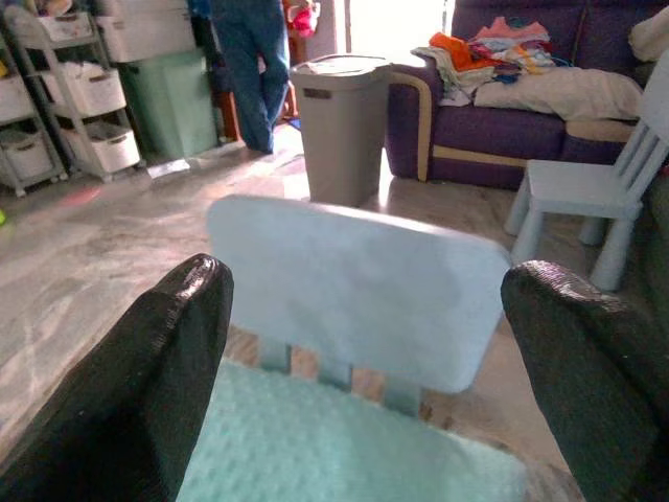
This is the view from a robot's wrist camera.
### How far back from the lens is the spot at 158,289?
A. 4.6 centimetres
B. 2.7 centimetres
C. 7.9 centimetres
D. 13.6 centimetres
C

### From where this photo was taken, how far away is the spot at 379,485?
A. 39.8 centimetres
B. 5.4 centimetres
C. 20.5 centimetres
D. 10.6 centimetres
A

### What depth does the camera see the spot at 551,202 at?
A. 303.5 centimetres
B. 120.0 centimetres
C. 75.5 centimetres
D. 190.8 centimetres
B

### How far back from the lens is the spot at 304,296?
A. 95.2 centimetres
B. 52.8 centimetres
B

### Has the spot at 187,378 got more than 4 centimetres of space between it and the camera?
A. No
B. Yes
B

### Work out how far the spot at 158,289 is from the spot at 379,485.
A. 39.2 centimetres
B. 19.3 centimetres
A

